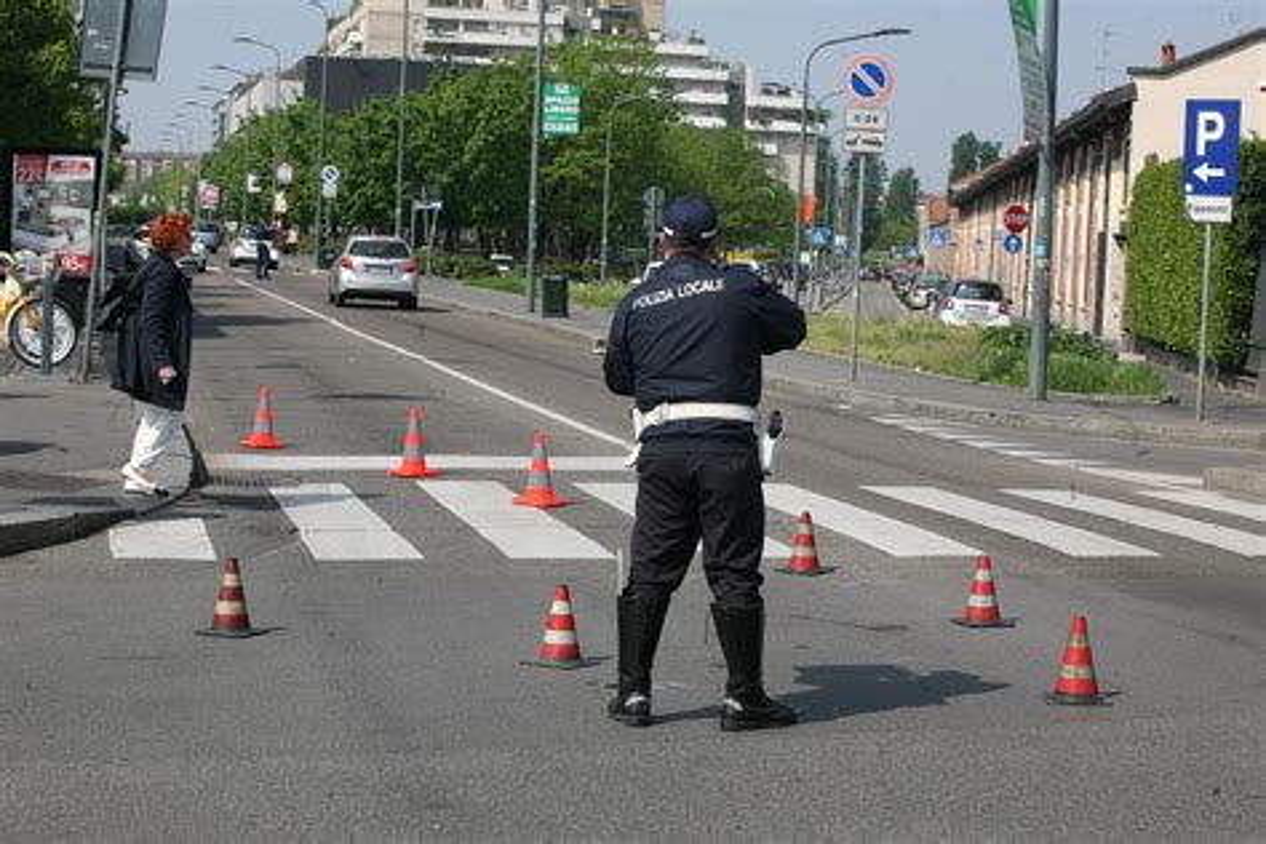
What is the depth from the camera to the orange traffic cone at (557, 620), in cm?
879.7
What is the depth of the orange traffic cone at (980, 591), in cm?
1018.0
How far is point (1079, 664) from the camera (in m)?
8.23
